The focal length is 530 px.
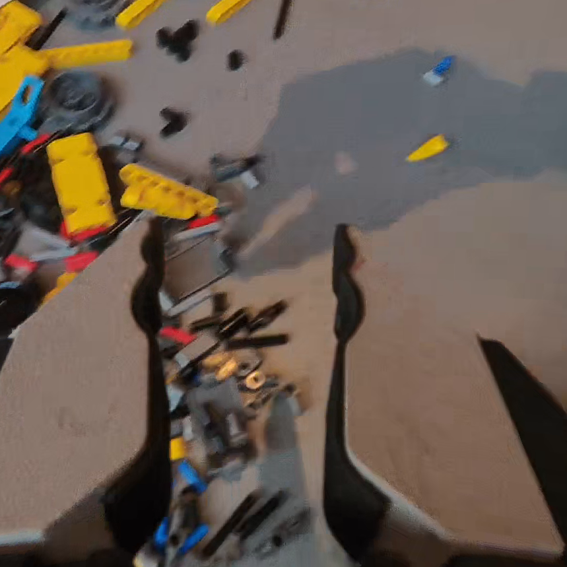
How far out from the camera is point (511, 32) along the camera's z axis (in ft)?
1.18

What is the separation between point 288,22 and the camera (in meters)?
0.34

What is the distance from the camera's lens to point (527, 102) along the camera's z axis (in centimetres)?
34.0

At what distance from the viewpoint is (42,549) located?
0.200ft

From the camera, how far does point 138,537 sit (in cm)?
7.4

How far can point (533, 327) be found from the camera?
28.8 cm

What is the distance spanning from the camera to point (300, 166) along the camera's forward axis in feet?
1.01

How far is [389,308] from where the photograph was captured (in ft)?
0.33
